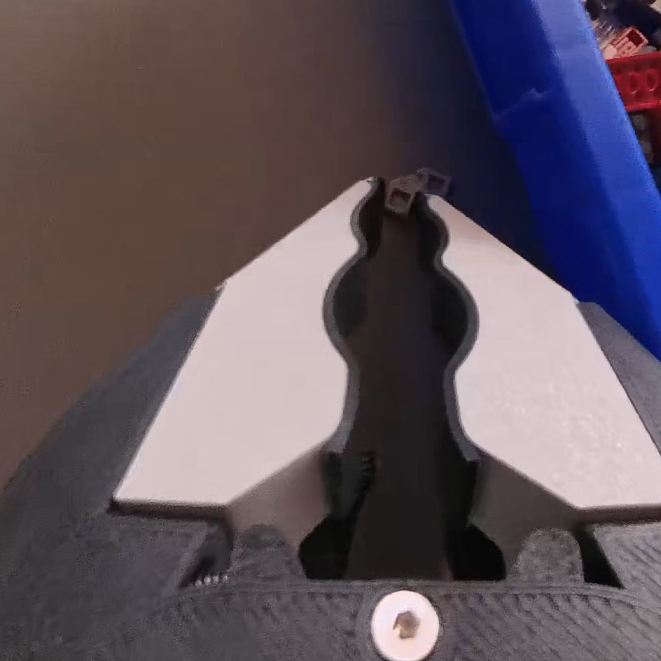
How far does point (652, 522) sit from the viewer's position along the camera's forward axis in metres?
0.064

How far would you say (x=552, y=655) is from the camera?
0.171 feet

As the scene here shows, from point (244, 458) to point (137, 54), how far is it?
12.1 cm

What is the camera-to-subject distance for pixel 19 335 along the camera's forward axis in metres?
0.142

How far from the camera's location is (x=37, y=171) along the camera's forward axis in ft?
0.470

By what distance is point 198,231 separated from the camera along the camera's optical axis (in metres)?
0.146

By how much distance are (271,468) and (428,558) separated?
0.091m

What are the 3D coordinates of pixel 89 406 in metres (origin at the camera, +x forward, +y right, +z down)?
(0.082, -0.031, 0.009)

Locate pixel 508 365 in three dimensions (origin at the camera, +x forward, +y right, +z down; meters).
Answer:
(0.082, 0.027, 0.004)

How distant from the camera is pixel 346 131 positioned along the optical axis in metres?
0.151

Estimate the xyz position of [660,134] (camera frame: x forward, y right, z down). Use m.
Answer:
(0.149, 0.098, -0.059)

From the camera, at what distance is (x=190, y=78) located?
14.8 cm

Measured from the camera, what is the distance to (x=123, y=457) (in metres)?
0.076

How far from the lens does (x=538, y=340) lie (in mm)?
85
